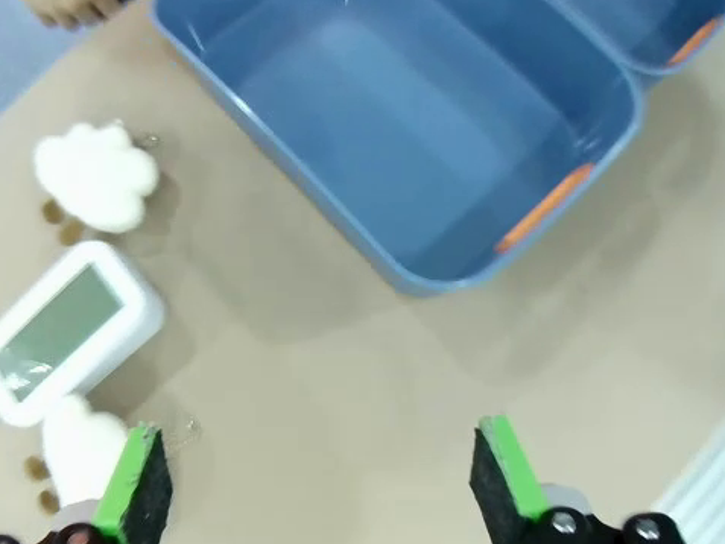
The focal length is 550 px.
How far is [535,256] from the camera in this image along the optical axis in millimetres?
382

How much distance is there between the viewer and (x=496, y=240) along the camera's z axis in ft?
1.225

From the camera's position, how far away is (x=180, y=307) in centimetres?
37.1

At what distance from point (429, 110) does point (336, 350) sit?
0.185m

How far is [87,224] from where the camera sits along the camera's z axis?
0.370 metres

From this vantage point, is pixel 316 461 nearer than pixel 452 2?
Yes

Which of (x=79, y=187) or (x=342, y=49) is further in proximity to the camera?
(x=342, y=49)

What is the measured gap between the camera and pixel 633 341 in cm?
37.4

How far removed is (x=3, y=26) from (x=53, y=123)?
5.087 feet

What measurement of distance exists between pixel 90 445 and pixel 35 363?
0.226 ft

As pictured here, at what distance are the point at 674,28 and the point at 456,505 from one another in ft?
1.430

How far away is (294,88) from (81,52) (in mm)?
196

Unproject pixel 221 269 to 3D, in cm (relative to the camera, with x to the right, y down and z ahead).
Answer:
(-9.8, -0.2, 37.6)

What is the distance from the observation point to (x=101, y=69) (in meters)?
0.401

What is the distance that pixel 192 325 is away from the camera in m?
0.370

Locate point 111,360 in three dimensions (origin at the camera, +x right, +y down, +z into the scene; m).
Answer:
(-0.169, 0.060, 0.343)

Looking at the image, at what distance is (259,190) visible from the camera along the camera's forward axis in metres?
0.386

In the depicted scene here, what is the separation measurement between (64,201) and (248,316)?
16.3 centimetres

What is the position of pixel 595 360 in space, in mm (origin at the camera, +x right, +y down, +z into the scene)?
(169, 63, 371)

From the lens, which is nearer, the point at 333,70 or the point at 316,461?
the point at 316,461

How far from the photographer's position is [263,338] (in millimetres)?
369
